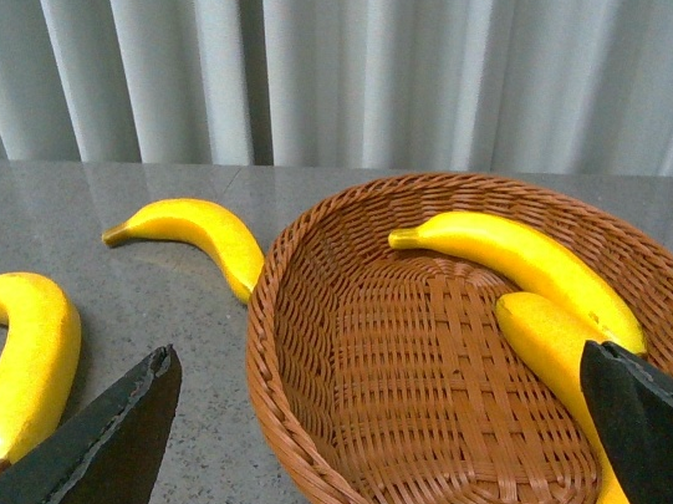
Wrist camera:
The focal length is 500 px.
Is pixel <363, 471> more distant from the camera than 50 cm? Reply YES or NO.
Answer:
NO
